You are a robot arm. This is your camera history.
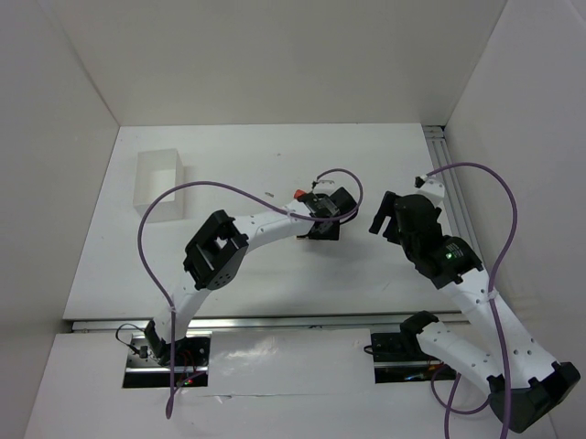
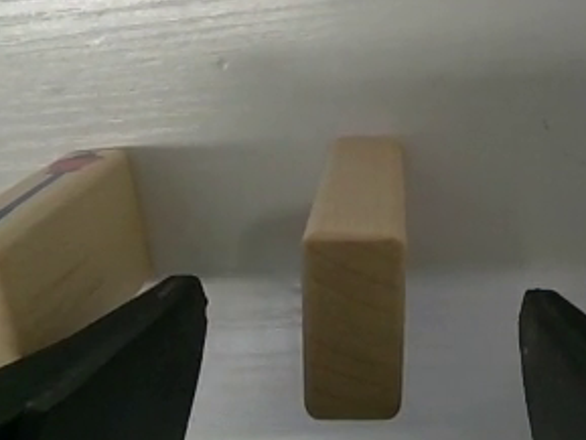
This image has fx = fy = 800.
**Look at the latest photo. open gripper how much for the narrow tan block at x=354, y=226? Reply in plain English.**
The narrow tan block at x=354, y=226: about 1.4 cm.

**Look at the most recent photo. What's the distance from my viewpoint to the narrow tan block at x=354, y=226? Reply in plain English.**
Approximately 11.2 cm.

